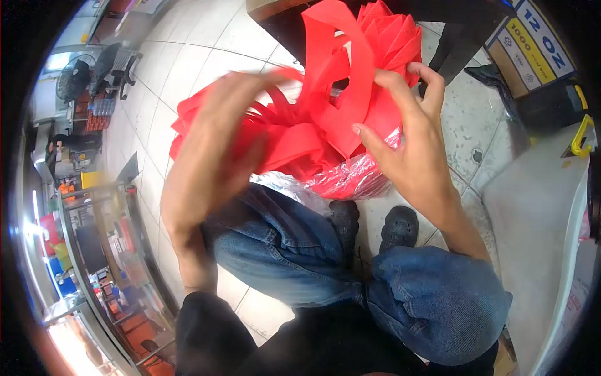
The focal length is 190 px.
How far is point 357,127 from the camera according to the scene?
0.201m

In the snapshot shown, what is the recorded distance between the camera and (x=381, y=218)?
1.805 feet

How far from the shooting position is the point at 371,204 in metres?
0.559

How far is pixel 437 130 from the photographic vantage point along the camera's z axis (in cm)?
14.4

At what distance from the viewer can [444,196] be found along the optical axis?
0.487ft

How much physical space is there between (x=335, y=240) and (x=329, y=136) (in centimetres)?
30.5

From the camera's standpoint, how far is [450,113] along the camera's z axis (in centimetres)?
42.5

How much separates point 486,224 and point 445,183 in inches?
21.49

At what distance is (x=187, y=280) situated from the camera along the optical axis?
9.84 inches

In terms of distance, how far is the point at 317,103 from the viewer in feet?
0.679

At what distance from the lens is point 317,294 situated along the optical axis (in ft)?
1.246

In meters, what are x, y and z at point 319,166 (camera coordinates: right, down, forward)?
(0.011, -0.037, 0.240)

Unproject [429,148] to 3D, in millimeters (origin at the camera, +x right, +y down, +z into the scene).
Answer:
(102, -40, 138)

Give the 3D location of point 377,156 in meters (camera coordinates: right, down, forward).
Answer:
(0.068, -0.040, 0.185)
